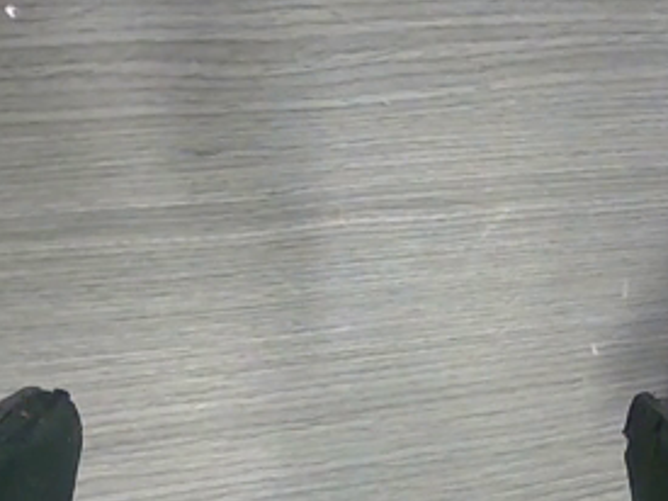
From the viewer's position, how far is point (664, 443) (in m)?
0.13

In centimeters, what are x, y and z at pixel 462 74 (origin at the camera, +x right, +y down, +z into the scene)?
(3.9, -5.3, 29.2)

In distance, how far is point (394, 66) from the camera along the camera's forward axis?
0.939ft

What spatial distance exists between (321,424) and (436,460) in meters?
0.04

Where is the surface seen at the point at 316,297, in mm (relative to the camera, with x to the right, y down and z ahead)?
(-5, 15, 293)

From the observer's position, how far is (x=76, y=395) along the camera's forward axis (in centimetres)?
27.9

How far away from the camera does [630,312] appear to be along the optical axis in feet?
1.06

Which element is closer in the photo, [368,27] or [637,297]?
[368,27]

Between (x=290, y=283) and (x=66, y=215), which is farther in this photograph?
(x=290, y=283)

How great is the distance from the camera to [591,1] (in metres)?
0.30

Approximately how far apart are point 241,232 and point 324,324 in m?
0.04

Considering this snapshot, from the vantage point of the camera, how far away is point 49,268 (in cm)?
27.1

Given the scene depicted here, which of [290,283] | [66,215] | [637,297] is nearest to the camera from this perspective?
[66,215]

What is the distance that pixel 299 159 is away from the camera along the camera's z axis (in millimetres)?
283

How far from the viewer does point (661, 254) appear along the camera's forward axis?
32.3cm

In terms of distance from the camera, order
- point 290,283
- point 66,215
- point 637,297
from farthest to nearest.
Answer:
point 637,297 > point 290,283 > point 66,215

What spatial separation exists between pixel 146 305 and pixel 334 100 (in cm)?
8.1

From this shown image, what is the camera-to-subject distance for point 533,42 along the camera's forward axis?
29.6cm

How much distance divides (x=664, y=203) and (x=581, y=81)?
0.05 metres

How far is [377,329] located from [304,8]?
0.10 metres

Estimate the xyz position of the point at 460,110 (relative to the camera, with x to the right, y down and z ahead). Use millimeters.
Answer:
(39, -43, 294)

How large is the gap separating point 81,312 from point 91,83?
0.211 feet
